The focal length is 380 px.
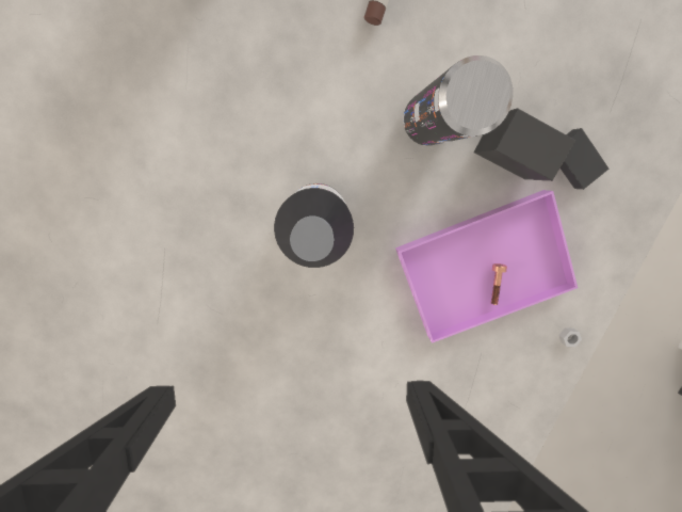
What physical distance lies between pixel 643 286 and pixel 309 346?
1.398 m

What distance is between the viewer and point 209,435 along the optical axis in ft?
1.534

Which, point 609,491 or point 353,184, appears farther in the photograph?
point 609,491

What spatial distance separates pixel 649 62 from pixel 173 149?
0.497 metres

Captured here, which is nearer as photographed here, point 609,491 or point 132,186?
point 132,186

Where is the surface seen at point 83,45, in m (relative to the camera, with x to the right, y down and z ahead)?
(-0.248, -0.203, 0.366)

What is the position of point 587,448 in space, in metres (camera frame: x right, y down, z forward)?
(0.953, 0.743, 1.466)

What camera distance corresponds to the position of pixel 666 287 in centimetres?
132.6

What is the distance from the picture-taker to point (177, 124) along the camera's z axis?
1.263 feet

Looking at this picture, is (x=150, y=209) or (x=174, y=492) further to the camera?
(x=174, y=492)

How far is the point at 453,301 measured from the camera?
43.7 centimetres

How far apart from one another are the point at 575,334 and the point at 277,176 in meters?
0.387

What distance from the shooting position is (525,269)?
0.431 metres

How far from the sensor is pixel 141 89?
14.82 inches

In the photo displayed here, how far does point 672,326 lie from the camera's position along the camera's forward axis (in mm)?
1362

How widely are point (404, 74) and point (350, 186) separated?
12.3cm

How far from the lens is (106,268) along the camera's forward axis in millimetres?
416

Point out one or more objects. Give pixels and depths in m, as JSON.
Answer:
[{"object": "tray", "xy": [469, 256], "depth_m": 0.425}, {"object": "nut", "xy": [574, 337], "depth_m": 0.451}, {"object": "bolt", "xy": [497, 282], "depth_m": 0.422}, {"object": "bottle", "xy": [313, 229], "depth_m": 0.258}, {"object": "box", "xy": [525, 146], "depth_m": 0.351}, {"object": "block", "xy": [583, 161], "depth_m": 0.392}]
